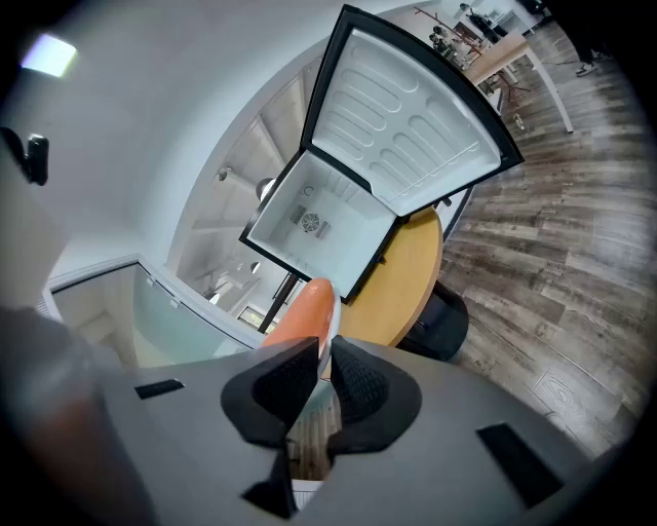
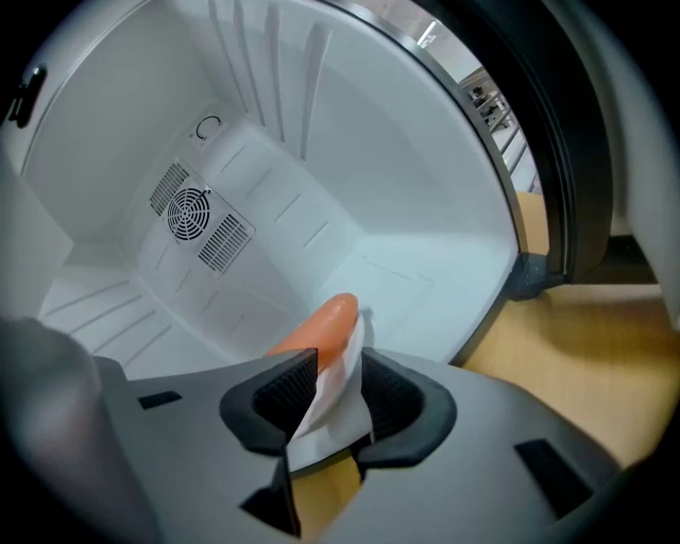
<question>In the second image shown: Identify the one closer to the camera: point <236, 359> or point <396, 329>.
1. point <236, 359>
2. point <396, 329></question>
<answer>2</answer>
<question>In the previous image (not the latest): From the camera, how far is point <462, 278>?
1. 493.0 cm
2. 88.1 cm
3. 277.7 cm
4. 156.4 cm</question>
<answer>2</answer>
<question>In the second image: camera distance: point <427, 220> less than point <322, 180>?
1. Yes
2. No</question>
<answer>1</answer>
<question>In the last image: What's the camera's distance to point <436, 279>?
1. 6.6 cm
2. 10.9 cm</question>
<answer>2</answer>
